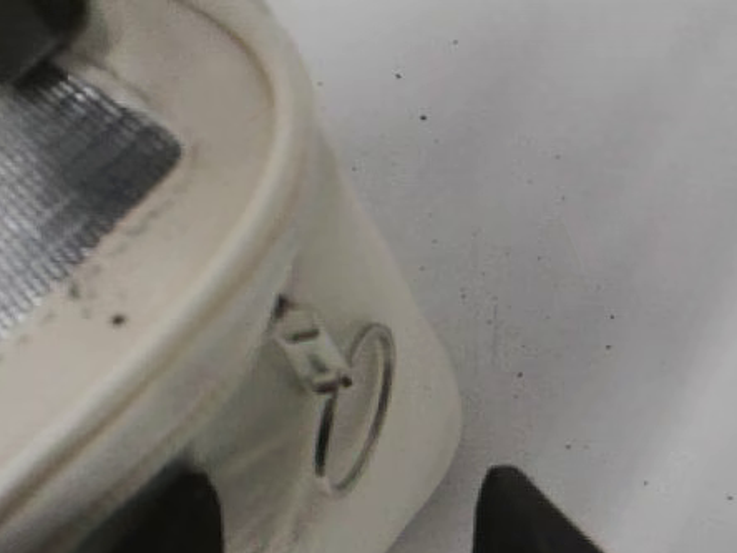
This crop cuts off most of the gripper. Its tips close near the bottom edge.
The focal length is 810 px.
Question: Estimate the sideways and vertical offset of the zipper at (317, 357) from the gripper's line of sight. (Unit: inches) No need to be exact.
Answer: left 0 and up 1

Question: What distance is the zipper at (317, 357) from the camera at? (Unit: inches) No need to be exact. Number only.
Answer: 5

